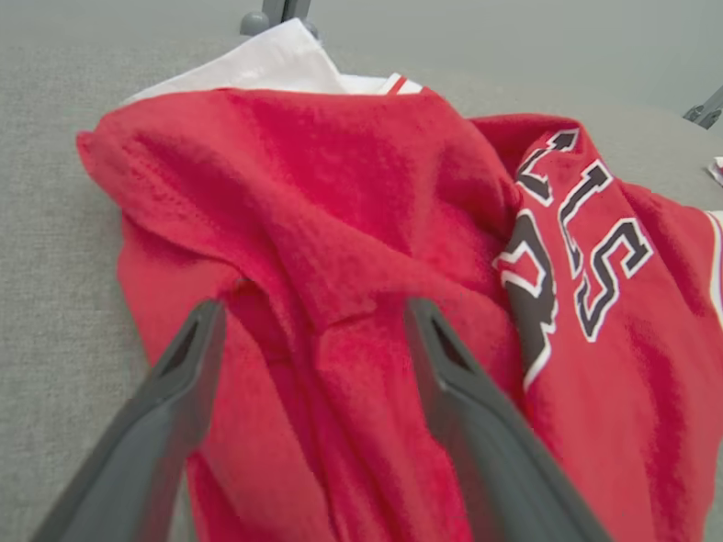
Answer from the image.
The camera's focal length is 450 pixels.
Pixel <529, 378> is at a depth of 152 millimeters.
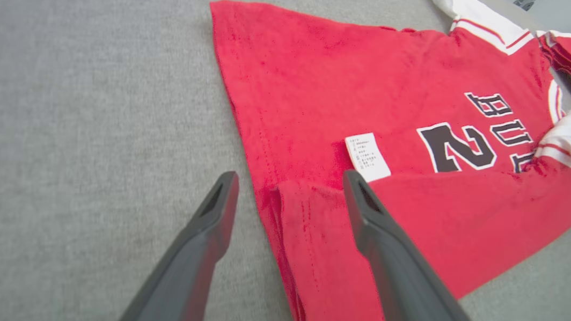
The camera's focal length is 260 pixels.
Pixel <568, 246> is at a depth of 227 millimeters.
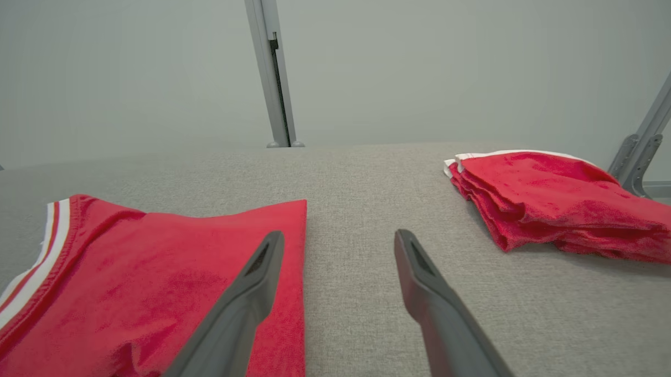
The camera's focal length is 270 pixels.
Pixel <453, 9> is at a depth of 628 millimeters.
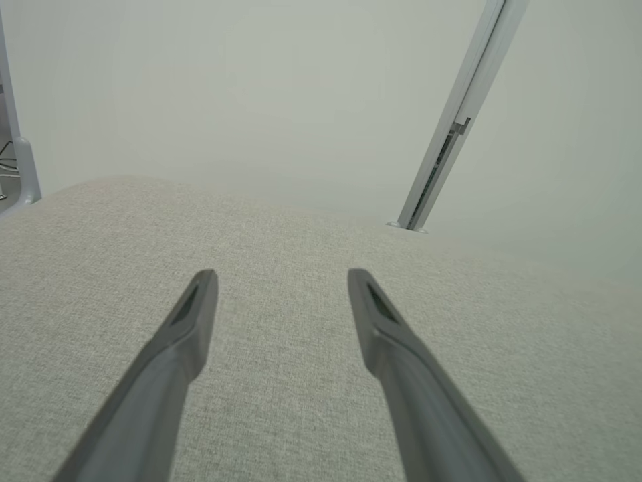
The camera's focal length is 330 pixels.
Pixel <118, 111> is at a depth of 730 millimeters.
